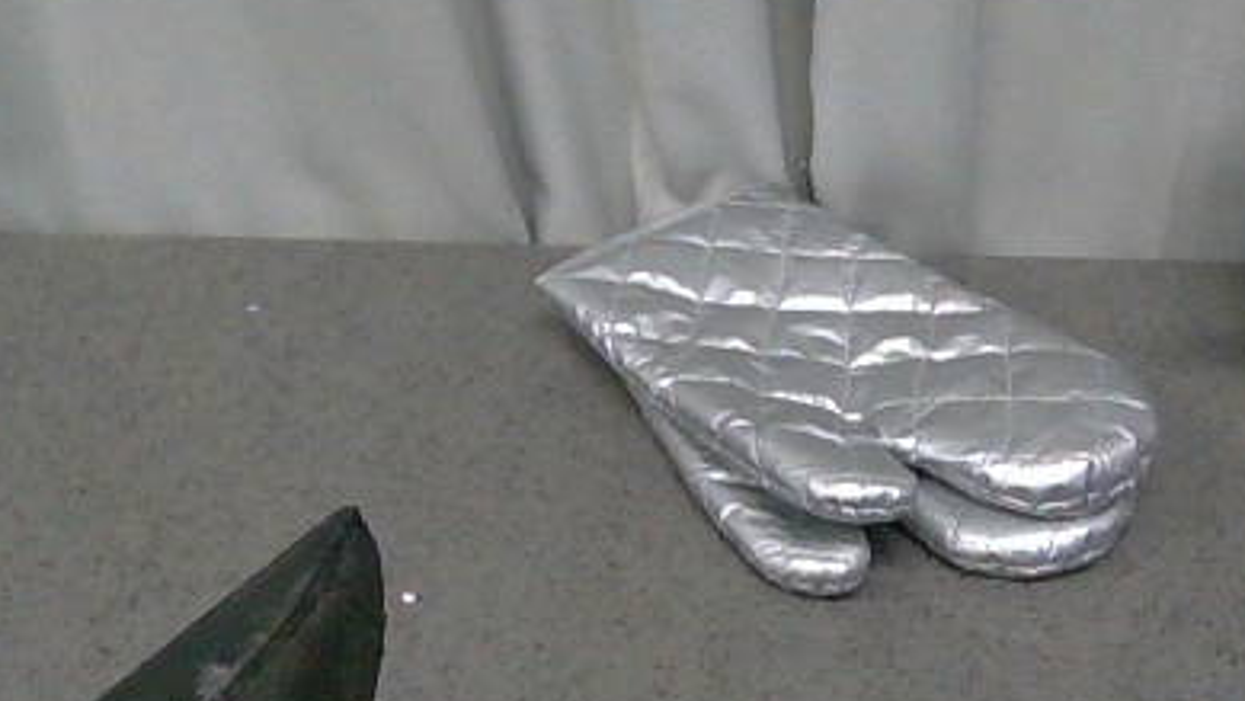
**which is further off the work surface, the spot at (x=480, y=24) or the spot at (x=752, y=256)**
the spot at (x=480, y=24)

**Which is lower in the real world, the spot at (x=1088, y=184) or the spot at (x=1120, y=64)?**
the spot at (x=1088, y=184)

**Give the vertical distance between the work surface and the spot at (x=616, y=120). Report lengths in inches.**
2.7 inches

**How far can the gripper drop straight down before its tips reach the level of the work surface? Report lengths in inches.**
10.9 inches

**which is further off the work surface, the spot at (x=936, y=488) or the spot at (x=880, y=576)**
the spot at (x=936, y=488)

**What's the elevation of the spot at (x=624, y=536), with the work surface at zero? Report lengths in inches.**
0.0 inches

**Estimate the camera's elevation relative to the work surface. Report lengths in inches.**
13.7 inches

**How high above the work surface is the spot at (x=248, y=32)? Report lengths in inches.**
4.6 inches

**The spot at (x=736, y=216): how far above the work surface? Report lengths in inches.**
1.6 inches

